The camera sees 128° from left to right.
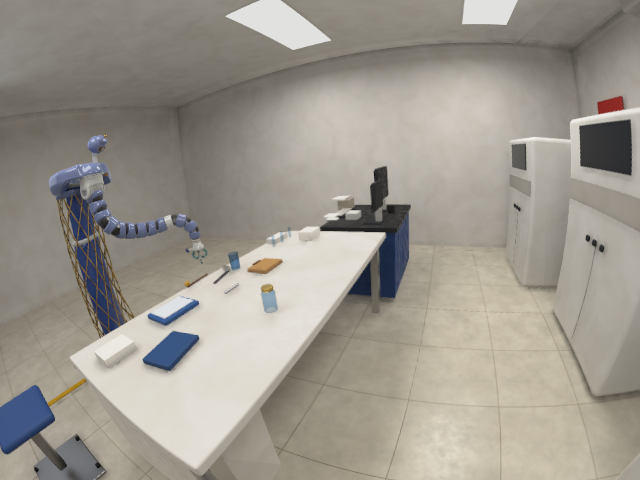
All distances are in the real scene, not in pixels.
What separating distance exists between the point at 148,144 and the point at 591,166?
6.935 m

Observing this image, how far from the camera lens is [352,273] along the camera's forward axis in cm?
172.9

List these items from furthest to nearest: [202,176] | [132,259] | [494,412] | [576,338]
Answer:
[202,176]
[132,259]
[576,338]
[494,412]

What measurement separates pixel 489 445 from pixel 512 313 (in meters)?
1.533

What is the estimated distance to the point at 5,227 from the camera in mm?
2511

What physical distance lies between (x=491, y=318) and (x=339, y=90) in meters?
3.926

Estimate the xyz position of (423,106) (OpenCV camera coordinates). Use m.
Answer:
(1.553, -2.004, 3.795)

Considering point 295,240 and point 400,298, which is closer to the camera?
point 295,240

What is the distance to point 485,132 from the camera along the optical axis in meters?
3.532

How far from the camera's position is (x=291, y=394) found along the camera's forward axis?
69.02 inches

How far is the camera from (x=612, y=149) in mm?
1049

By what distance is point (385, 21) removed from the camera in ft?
9.020

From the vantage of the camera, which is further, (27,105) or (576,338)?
(27,105)

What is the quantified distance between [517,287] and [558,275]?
53.1 centimetres

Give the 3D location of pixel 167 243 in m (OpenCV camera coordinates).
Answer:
(-3.420, 0.078, 5.814)

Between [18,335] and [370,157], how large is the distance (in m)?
6.013

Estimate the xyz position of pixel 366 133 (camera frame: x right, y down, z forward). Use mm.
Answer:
(735, -1682, 4280)

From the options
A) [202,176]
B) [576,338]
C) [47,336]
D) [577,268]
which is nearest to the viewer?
[576,338]

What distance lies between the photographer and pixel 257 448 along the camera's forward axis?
0.980m

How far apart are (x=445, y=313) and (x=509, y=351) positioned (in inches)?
30.65

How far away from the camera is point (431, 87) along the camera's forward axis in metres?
3.650

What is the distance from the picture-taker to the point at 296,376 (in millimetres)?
1931

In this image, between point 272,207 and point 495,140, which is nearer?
point 495,140
